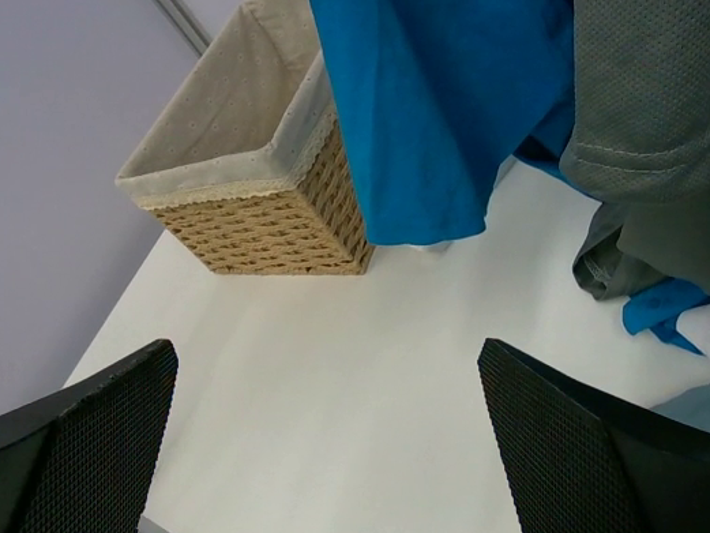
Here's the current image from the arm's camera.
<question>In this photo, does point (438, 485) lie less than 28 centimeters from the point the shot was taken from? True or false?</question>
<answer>False</answer>
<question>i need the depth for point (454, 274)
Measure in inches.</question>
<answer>20.3 inches</answer>
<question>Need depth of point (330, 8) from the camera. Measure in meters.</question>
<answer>0.247 meters</answer>
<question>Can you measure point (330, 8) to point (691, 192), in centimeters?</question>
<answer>16.9 centimeters</answer>
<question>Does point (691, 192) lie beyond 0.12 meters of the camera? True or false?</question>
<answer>True</answer>
